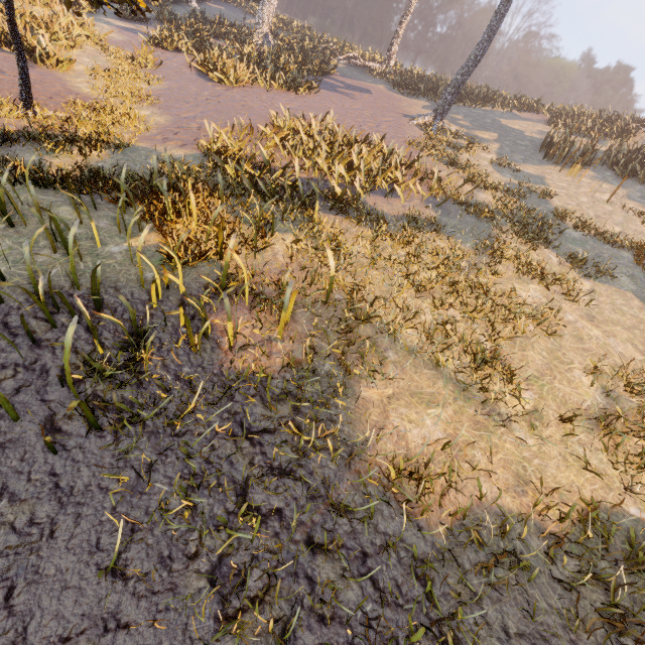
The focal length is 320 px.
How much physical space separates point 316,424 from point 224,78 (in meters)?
16.5

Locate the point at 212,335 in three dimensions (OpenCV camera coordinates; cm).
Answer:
(-158, 18, 462)

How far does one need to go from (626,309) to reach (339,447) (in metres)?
8.09

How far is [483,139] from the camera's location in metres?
17.6

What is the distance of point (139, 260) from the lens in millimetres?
4711

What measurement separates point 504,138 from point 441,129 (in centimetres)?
385

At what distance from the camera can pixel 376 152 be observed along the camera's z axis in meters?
11.5

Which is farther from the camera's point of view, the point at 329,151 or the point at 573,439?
the point at 329,151

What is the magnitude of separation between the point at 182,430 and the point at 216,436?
37cm

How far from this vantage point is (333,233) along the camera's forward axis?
720 centimetres

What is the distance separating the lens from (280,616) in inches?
107

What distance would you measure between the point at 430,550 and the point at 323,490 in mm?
1230

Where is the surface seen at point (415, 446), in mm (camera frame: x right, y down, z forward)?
(1183, 1580, 4094)

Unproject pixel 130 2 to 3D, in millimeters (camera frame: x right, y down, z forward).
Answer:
(-5283, -8806, 8875)

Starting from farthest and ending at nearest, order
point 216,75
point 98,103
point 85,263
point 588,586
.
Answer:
point 216,75 > point 98,103 > point 85,263 > point 588,586

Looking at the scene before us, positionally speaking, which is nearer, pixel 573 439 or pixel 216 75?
pixel 573 439

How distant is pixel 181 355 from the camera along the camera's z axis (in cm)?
434

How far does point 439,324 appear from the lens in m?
5.71

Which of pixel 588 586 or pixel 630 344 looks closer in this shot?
pixel 588 586

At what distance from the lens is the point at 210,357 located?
4418mm

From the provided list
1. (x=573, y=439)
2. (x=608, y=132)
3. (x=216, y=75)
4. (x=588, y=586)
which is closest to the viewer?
(x=588, y=586)

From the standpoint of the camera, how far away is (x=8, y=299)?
4348mm

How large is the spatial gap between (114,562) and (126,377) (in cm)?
193
